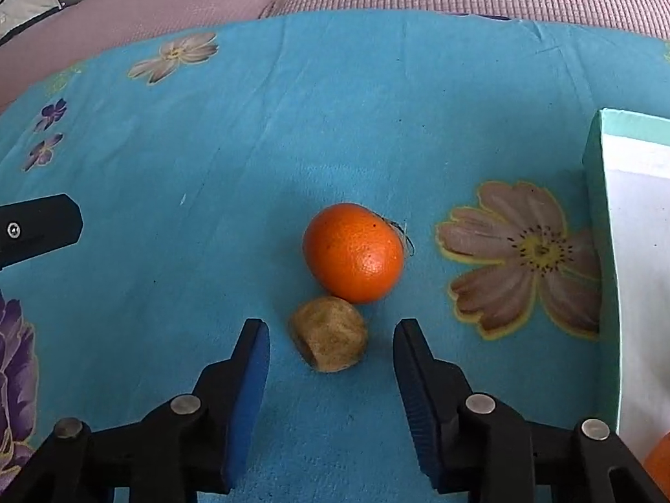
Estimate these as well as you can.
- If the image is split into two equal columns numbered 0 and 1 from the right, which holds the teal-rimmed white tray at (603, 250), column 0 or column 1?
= column 0
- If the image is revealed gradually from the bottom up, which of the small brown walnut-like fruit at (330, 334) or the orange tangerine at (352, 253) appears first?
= the small brown walnut-like fruit
